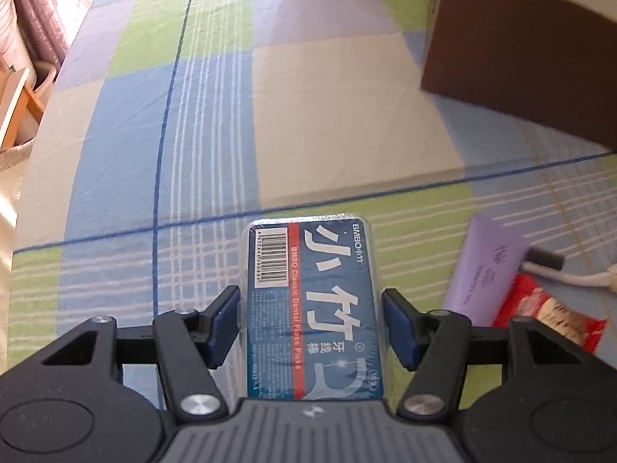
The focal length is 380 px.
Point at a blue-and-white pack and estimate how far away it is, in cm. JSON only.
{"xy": [313, 332], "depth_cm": 12.8}
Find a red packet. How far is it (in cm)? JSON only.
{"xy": [526, 300], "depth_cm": 19.4}
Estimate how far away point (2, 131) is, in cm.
77.5
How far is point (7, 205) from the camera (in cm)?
57.2
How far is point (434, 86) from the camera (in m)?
0.292
